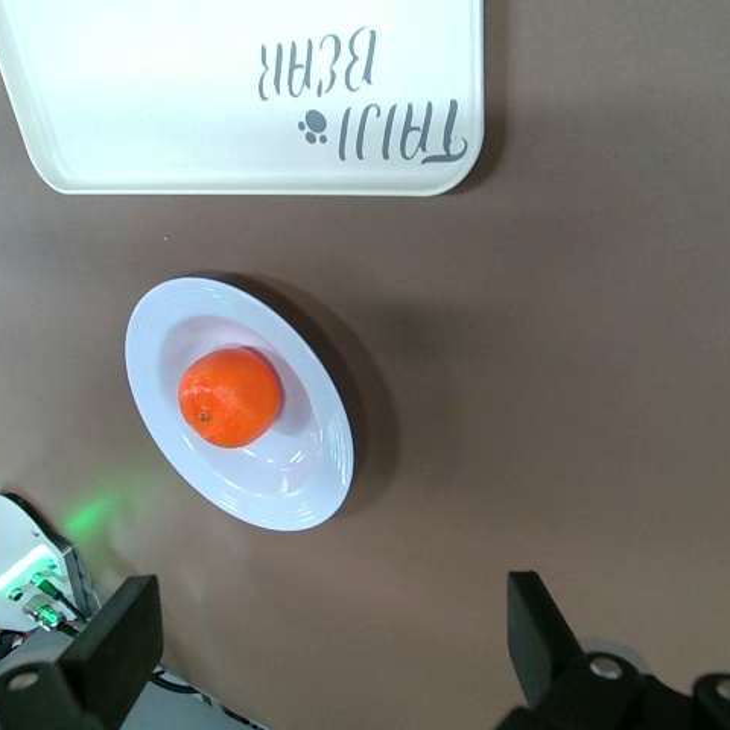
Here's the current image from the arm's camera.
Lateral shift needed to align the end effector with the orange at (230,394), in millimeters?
Left by 88 mm.
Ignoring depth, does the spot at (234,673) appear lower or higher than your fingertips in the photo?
Lower.
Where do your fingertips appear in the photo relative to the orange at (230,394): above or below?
Below.
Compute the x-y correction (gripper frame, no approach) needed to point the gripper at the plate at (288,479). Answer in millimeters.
Left by 55 mm, then down by 65 mm.
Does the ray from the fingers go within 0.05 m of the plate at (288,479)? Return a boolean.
False
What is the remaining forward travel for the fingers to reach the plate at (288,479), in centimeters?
30.2 cm.
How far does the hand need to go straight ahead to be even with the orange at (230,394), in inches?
9.9 in.
